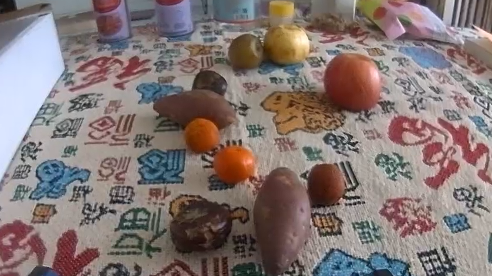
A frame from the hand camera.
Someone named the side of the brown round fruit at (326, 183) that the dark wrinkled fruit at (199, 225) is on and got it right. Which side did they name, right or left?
Left.
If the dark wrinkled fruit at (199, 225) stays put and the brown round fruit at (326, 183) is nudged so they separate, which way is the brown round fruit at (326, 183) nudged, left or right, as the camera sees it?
Right.
